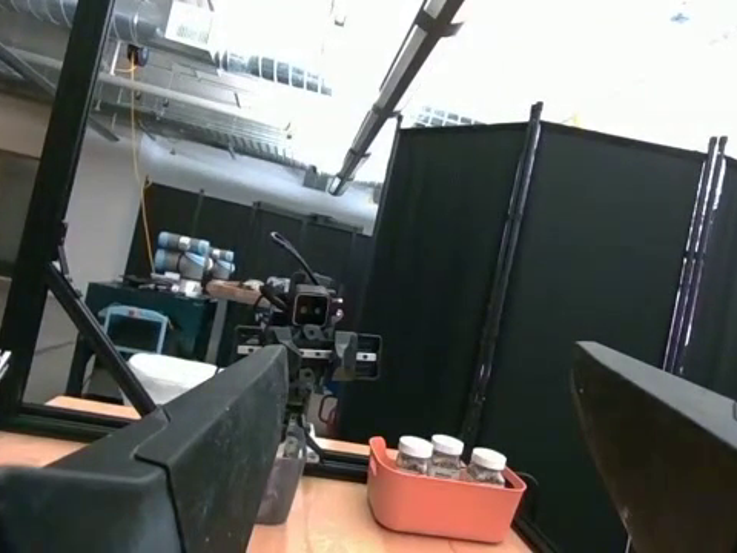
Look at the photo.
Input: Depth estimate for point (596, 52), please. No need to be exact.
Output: 3.2 m, roughly.
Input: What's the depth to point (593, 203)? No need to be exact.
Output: Roughly 1.5 m.
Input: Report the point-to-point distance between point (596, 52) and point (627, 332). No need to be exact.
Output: The distance is about 2.5 m.
